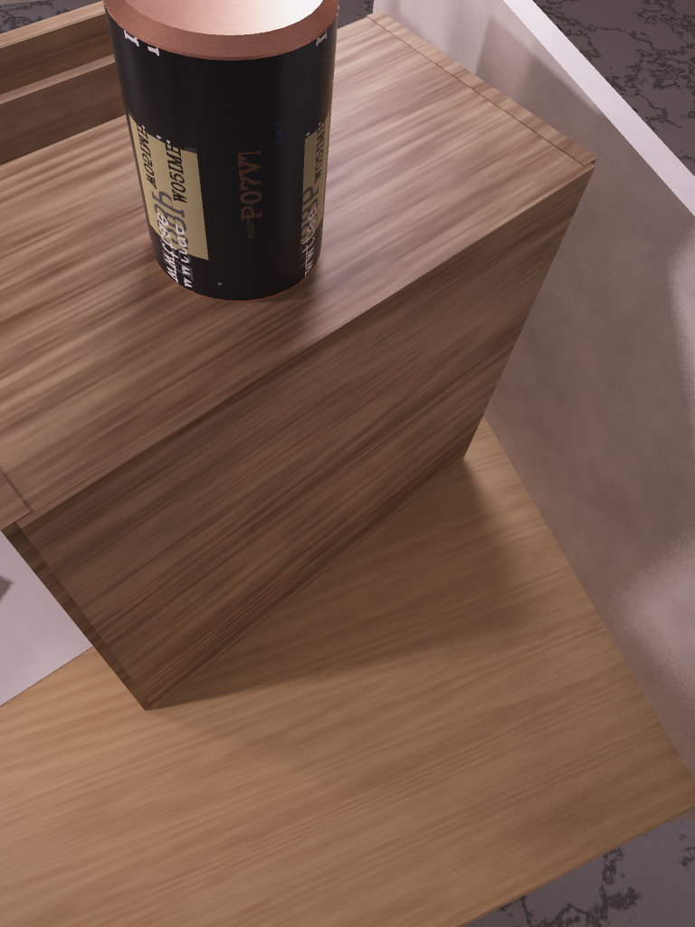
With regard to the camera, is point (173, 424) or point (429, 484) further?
point (429, 484)

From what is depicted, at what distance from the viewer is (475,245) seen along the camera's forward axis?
332 millimetres

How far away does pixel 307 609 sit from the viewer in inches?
21.57

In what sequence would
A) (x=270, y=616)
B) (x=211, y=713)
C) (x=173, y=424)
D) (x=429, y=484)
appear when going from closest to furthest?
(x=173, y=424) → (x=211, y=713) → (x=270, y=616) → (x=429, y=484)

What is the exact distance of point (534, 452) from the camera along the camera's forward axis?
23.19 inches

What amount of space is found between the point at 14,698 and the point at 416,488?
33.8 cm

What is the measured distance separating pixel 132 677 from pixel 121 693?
98 millimetres

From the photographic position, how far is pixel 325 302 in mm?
302

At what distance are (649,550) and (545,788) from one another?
0.18 metres

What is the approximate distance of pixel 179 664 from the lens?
468 mm

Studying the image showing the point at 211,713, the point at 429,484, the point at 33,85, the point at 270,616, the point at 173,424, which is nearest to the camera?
the point at 173,424

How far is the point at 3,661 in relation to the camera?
1.665 feet

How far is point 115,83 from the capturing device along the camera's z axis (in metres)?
0.45

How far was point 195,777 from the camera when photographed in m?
0.48

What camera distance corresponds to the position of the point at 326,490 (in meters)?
0.43

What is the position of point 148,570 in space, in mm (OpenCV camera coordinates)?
(-94, 51, 332)

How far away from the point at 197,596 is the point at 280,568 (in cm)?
8.4

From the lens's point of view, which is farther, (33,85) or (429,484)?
(429,484)

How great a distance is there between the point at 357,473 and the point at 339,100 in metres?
0.21

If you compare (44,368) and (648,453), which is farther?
(648,453)

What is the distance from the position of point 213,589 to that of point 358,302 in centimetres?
19.8

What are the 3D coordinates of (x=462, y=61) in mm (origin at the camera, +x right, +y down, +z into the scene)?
(86, -301, 525)

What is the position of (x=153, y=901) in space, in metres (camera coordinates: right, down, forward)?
(-0.123, 0.276, 0.444)
